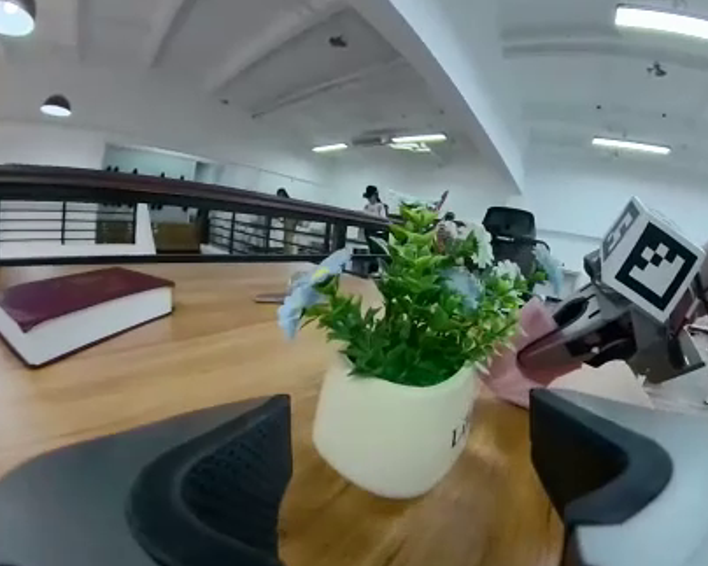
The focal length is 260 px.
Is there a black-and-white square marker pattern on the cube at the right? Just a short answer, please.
Yes, there is.
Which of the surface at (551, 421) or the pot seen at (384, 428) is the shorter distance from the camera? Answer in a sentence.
The surface at (551, 421) and the pot seen at (384, 428) differ in depth, and the closer of them is the surface at (551, 421).
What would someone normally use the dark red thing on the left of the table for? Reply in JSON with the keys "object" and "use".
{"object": "book", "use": "reading"}
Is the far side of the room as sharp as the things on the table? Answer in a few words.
No, it's blurrier.
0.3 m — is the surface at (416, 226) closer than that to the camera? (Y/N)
Y
